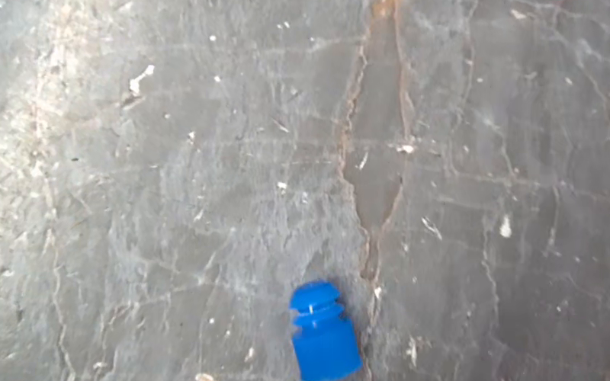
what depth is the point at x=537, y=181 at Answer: 13.9 cm
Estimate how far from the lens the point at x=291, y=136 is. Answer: 13.4 cm
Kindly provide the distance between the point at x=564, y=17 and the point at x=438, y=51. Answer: 3.7 cm
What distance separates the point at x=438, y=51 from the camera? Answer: 13.5 cm
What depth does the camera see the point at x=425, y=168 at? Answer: 13.7 cm
